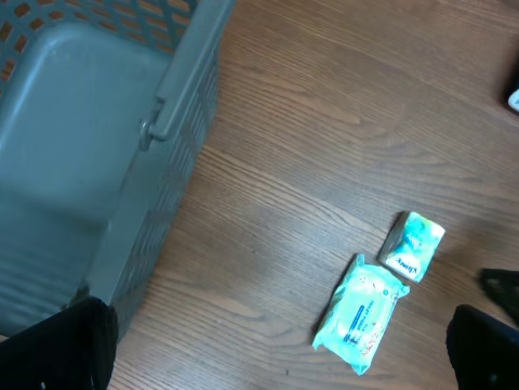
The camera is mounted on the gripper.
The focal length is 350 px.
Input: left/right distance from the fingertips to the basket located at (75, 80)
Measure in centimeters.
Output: left 25.0 cm
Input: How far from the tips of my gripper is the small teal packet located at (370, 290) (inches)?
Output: roughly 14.2 in
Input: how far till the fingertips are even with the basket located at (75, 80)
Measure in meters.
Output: roughly 0.371 m
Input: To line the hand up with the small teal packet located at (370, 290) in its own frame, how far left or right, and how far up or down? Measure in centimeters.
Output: right 11.0 cm / down 22.0 cm
